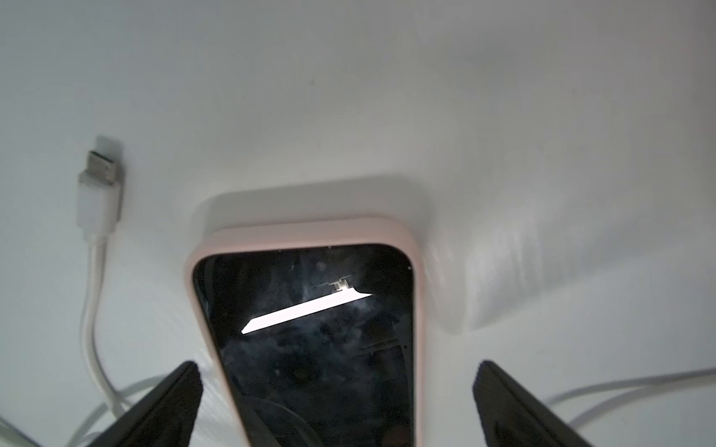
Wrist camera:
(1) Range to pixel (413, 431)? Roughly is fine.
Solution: 5 inches or so.
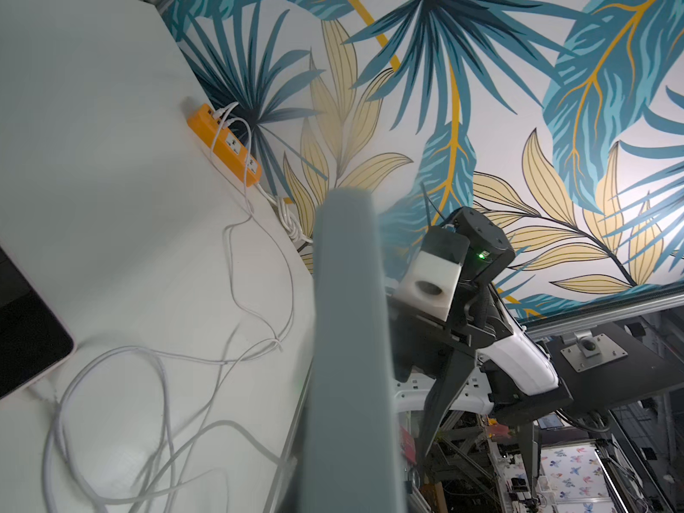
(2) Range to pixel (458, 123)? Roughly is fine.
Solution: 23 inches or so.
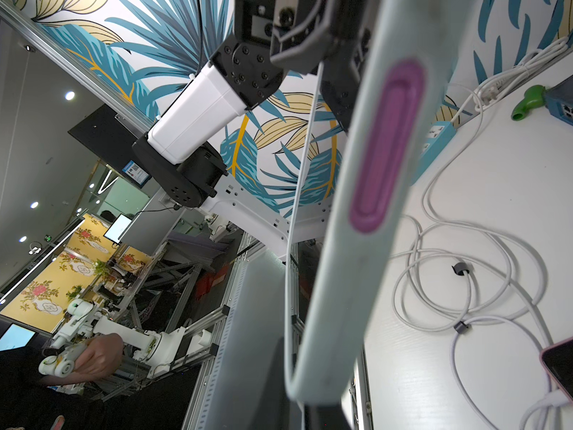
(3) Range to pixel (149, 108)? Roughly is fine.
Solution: 27 inches or so.
